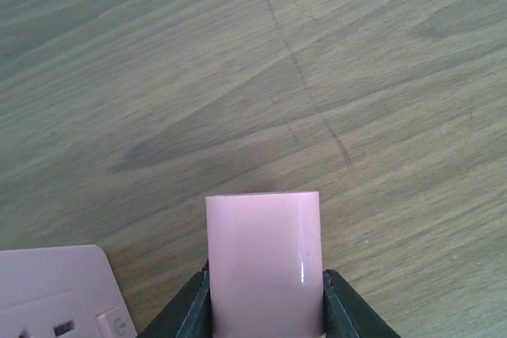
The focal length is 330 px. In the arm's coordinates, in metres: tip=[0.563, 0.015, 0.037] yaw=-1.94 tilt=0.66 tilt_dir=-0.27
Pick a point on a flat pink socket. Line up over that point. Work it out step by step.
Flat pink socket: at (44, 305)
Going straight down, the gripper lands at: (268, 292)
Gap right in the picture: about -0.056 m
Gap up in the picture: about -0.002 m
Picture right, in the arm's axes = (cos(yaw), sin(yaw)) = (cos(-1.94), sin(-1.94)) = (-0.361, -0.933)
Picture up, in the arm's axes = (-sin(yaw), cos(yaw)) = (0.933, -0.361)
Move = gap right * picture right + gap up * picture up = -0.056 * (-0.361, -0.933) + (-0.002) * (0.933, -0.361) = (0.018, 0.053) m
Goal = tip + move = (0.563, 0.015) + (0.018, 0.053) = (0.581, 0.068) m
Distance to move = sqrt(0.018^2 + 0.053^2) = 0.056 m
Lined up before the move (within 0.02 m)? 0.056 >= 0.02, so no
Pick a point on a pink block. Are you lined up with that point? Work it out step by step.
Pink block: at (263, 246)
Going straight down, the gripper lands at: (268, 292)
Gap right in the picture: about 0.001 m
Gap up in the picture: about 0.012 m
Picture right, in the arm's axes = (cos(yaw), sin(yaw)) = (cos(-1.94), sin(-1.94)) = (-0.361, -0.933)
Picture up, in the arm's axes = (-sin(yaw), cos(yaw)) = (0.933, -0.361)
Move = gap right * picture right + gap up * picture up = 0.001 * (-0.361, -0.933) + 0.012 * (0.933, -0.361) = (0.011, -0.005) m
Goal = tip + move = (0.563, 0.015) + (0.011, -0.005) = (0.574, 0.010) m
Distance to move = sqrt(0.011^2 + (-0.005)^2) = 0.012 m
Lined up (within 0.02 m)? 0.012 < 0.02, so yes
